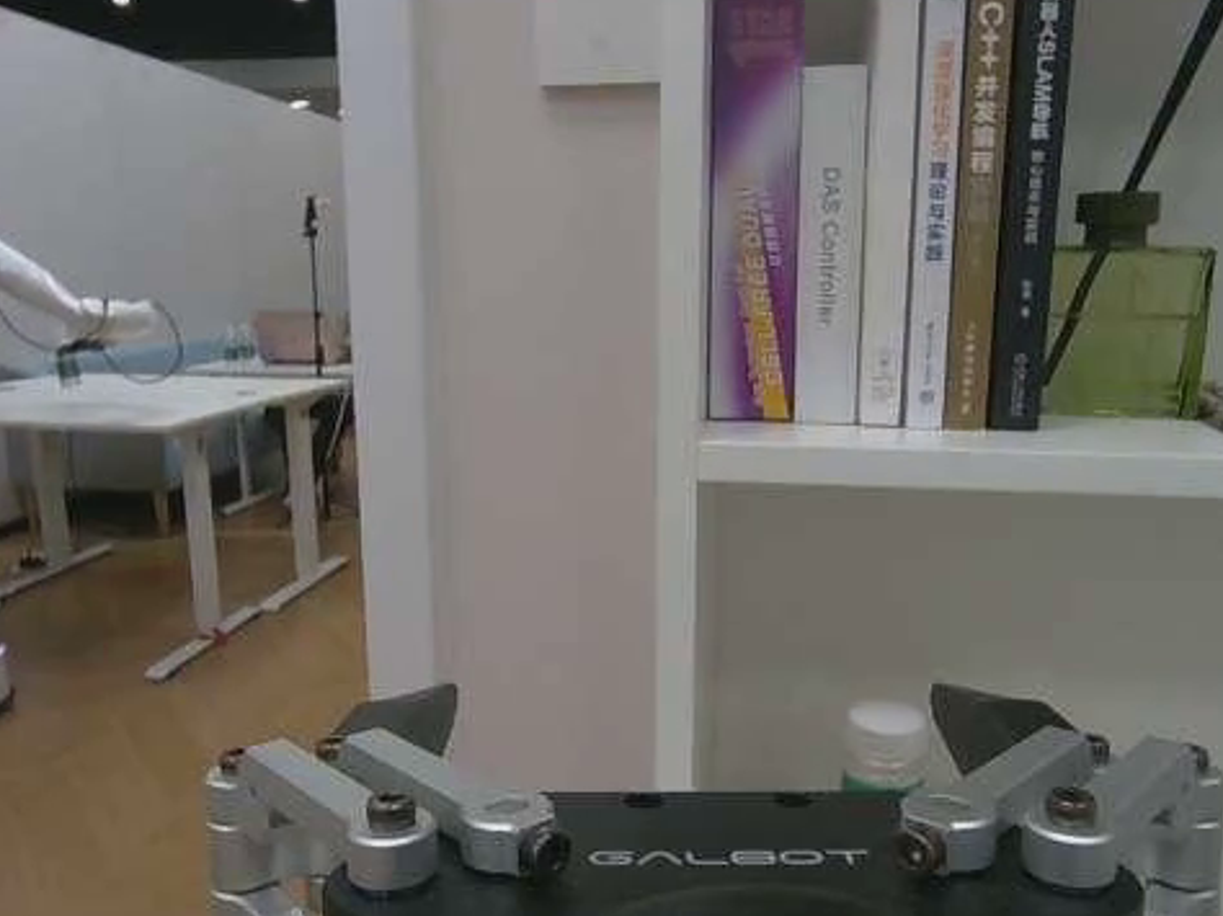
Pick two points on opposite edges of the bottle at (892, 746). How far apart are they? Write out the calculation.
True size ≈ 4.1 cm
Edge pixels: (844, 744), (929, 749)
Size in pixels = sqrt((929 - 844)^2 + (749 - 744)^2) = 85 px
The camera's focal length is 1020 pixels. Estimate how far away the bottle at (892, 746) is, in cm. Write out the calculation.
Distance = focal length * true size / size in pixels = 1020 * 4.1 / 85 = 49.2 cm
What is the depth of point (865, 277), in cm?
48.6
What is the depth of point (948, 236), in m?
0.474
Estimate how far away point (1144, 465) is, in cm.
43.4
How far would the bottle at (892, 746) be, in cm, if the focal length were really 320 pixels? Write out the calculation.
Distance = focal length * true size / size in pixels = 320 * 4.1 / 85 = 15.4 cm
